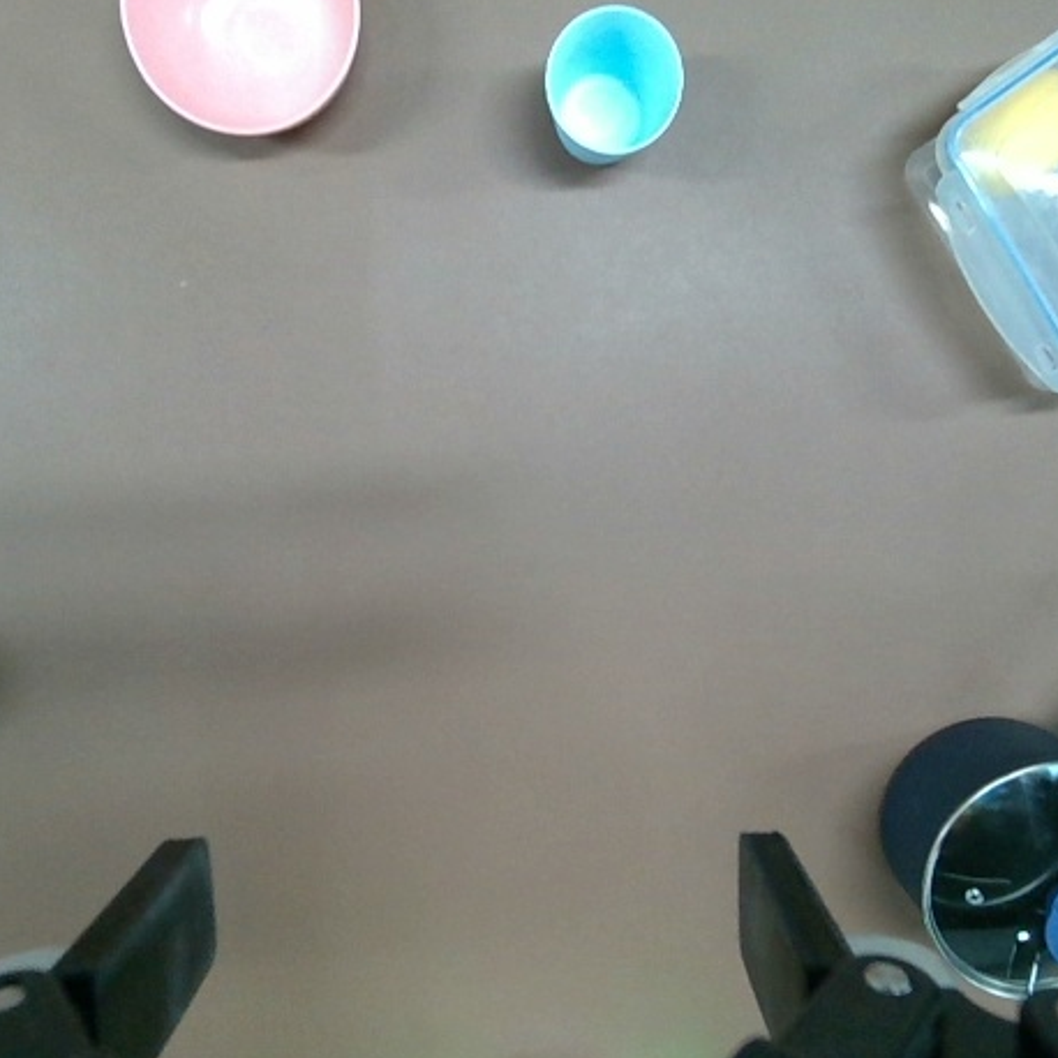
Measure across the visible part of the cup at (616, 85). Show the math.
True span ≈ 8.3 cm
Edge pixels: (591, 9), (638, 151)
Span in the image = sqrt((638 - 591)^2 + (151 - 9)^2) = 150 px
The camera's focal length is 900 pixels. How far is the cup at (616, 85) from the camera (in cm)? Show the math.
Distance from the camera = focal length * true span / span in the image = 900 * 8.3 / 150 = 49.8 cm
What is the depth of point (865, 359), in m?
0.598
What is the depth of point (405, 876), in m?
0.661
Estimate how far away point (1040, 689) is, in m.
0.646
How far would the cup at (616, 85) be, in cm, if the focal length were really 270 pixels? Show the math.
Distance from the camera = focal length * true span / span in the image = 270 * 8.3 / 150 = 14.9 cm
